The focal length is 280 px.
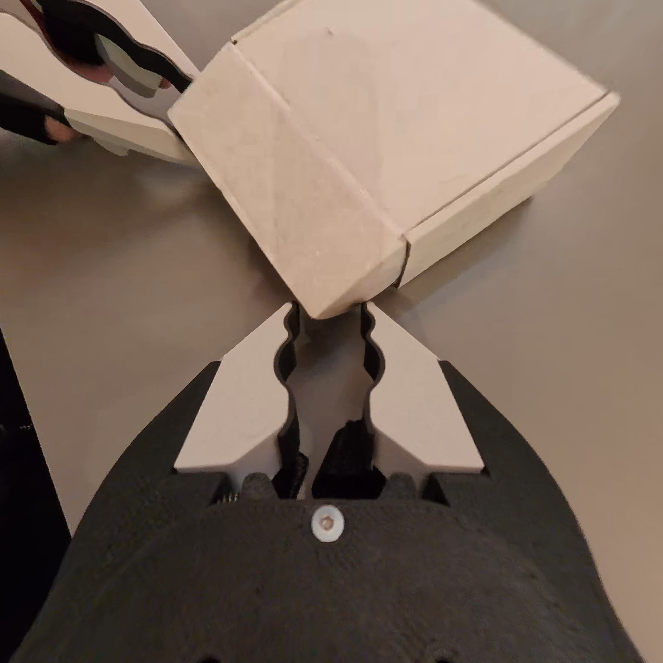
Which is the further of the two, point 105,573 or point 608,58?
point 608,58

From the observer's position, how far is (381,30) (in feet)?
0.446

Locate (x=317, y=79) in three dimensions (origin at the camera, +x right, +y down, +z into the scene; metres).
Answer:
(-0.007, -0.123, 0.135)

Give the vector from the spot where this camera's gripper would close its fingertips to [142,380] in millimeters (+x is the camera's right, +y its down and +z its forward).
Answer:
(-115, 45, 16)

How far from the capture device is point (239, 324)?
0.170 m

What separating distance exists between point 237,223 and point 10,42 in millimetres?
118

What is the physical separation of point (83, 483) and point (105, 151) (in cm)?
23.4

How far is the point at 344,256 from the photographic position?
120mm

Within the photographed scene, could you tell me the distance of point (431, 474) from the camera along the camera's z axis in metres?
0.062

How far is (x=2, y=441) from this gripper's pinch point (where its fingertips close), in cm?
21.9

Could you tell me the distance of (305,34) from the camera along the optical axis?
142mm

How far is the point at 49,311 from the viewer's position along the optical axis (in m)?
0.187

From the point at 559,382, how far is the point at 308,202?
0.505ft

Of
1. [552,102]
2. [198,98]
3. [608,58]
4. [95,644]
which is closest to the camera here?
[95,644]

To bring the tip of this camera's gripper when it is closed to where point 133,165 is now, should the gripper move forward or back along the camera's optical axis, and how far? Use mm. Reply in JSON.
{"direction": "forward", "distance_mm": 55}

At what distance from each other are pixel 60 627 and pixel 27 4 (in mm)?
268

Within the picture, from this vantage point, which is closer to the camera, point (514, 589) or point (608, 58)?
point (514, 589)

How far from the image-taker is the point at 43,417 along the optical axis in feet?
0.559

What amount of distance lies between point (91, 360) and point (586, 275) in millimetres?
297

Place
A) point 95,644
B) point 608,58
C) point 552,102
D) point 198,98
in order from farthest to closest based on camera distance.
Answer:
1. point 608,58
2. point 198,98
3. point 552,102
4. point 95,644

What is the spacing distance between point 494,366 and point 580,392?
41 mm

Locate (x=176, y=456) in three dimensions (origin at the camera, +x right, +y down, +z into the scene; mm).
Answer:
(-36, 29, 64)

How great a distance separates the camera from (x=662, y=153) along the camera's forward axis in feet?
0.534

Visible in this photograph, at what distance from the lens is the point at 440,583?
0.043 metres

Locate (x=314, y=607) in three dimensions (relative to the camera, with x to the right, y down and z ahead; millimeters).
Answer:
(-2, 40, 40)

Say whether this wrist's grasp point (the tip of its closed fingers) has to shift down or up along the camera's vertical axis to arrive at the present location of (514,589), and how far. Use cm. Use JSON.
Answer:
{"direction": "down", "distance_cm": 5.4}

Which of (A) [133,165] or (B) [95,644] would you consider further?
(A) [133,165]
